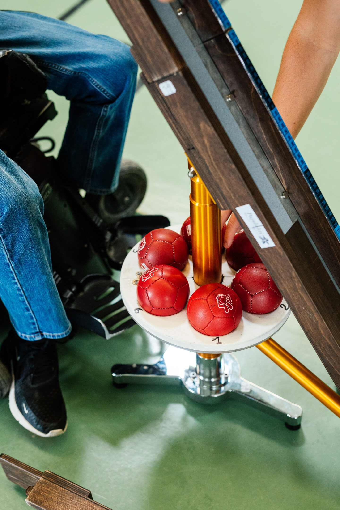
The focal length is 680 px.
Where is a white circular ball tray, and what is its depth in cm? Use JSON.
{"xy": [181, 323], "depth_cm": 105.1}
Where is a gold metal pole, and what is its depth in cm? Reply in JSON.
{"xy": [204, 232], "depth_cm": 102.7}
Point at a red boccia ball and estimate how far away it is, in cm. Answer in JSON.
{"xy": [214, 310], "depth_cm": 100.3}
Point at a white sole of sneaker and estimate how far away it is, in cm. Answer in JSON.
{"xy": [25, 421], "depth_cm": 127.5}
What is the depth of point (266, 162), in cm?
88.9
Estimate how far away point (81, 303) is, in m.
1.399
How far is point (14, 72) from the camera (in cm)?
119.2
